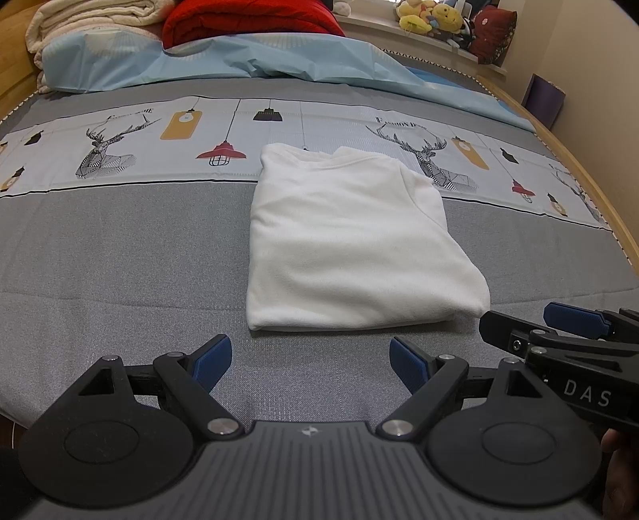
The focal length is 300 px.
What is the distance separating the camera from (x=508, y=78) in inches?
42.92

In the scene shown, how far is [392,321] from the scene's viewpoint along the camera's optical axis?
0.886 feet

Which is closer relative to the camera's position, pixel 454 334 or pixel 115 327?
pixel 115 327

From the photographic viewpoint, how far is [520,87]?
1.039m

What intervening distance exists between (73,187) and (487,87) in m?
1.640

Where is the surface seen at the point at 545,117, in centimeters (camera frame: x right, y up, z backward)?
(115.6, 74.9, -98.4)

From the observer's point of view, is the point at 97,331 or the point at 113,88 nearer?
the point at 97,331

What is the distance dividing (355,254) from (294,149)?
217 millimetres

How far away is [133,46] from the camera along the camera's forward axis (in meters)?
0.571

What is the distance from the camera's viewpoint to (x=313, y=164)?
390 millimetres

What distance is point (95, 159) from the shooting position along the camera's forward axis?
0.403m

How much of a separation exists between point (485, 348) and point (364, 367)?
14.9 centimetres

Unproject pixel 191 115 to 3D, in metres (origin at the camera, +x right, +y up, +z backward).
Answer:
(-0.244, 0.309, -0.507)

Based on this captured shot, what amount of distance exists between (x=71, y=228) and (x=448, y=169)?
0.639 m

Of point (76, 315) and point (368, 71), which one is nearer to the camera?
point (76, 315)

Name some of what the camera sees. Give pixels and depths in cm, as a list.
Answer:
- grey bed sheet (119, 260): 29.5 cm
- white garment (352, 239): 29.4 cm

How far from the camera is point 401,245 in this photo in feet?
0.973

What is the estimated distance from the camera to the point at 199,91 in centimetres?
59.3
